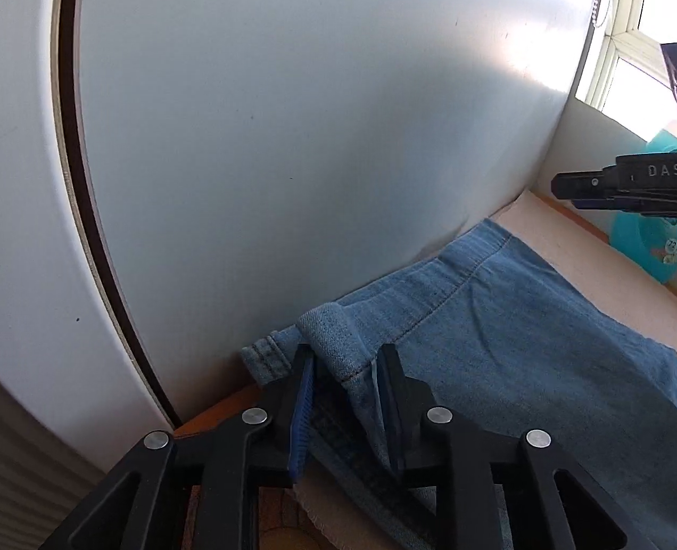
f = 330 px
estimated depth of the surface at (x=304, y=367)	4.0 inches
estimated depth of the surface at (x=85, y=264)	2.9 inches
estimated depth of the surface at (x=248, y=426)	2.8 inches
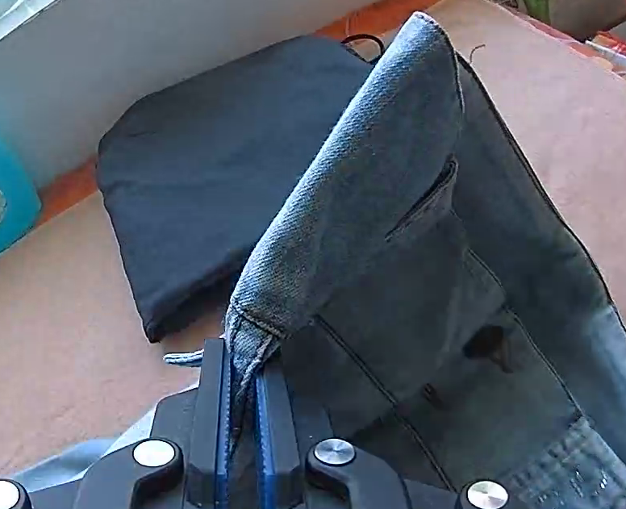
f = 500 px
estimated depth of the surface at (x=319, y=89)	14.7 inches
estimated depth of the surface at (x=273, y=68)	16.5 inches
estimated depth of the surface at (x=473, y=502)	2.7 inches
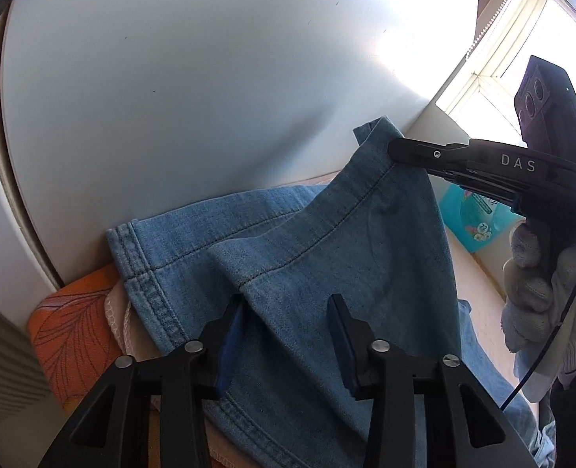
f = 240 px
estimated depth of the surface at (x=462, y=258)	13.7 inches
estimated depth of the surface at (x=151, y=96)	2.9 inches
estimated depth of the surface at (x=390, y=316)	5.7 inches
